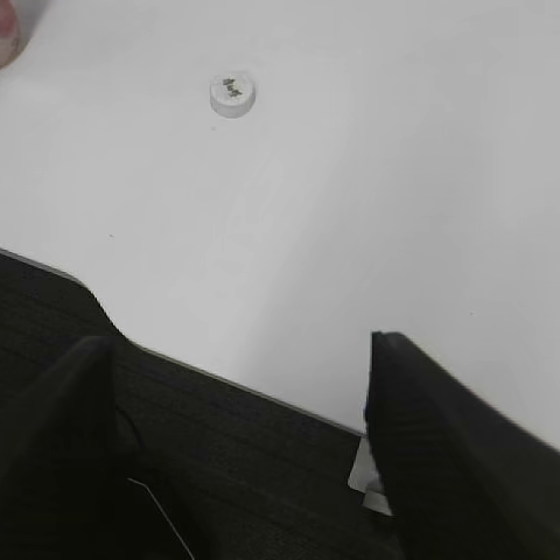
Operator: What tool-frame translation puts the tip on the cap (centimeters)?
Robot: left 0.1 cm, up 1.7 cm, forward 28.5 cm
